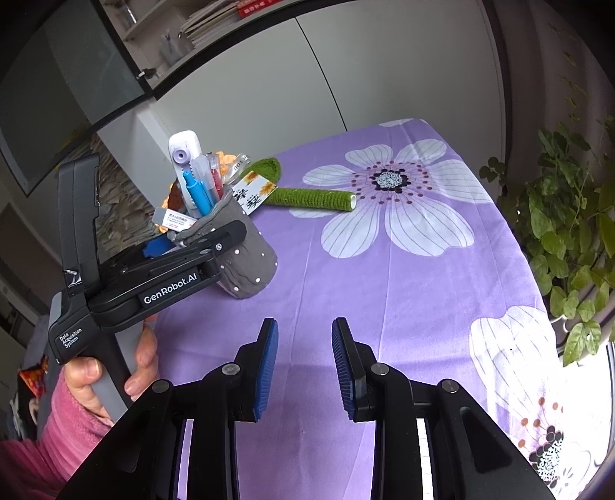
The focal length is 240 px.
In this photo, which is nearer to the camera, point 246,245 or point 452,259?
point 452,259

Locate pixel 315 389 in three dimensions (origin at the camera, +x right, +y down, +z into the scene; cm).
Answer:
(0.7, 8.9, 15.1)

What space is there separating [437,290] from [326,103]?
58.6cm

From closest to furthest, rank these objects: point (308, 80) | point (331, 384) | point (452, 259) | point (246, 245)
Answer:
point (331, 384) → point (452, 259) → point (246, 245) → point (308, 80)

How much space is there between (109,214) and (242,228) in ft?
4.34

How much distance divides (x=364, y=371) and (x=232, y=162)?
15.37 inches

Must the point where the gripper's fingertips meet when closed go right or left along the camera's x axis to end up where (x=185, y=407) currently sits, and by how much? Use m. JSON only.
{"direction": "left", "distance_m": 0.040}

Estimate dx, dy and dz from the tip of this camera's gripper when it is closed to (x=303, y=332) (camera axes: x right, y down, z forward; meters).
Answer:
(-0.003, 0.020, 0.056)

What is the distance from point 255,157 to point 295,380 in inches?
26.97

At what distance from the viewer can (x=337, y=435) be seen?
0.405 feet

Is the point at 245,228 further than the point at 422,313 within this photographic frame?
Yes

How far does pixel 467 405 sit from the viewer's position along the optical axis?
0.05 m

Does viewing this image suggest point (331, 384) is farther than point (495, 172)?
No

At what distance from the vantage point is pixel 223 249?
0.17 meters

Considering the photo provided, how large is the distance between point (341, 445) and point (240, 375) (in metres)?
0.10

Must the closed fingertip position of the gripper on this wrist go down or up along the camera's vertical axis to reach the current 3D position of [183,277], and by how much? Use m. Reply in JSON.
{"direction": "up", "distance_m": 0.028}

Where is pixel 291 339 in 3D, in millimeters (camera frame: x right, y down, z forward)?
(-11, 62, 185)

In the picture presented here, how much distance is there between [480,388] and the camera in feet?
0.34

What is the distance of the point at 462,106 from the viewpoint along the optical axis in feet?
1.48

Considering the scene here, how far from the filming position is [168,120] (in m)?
0.57

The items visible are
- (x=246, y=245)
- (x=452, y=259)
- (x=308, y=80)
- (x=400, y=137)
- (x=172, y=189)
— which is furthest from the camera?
(x=308, y=80)

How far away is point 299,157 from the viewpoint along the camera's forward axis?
409 millimetres

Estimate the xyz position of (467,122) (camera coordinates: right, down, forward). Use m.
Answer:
(0.480, -0.415, 0.486)

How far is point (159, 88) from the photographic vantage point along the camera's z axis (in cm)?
49.1

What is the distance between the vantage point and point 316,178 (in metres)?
0.33

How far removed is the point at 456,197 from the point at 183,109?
75.0cm

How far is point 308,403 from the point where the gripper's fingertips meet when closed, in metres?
0.06
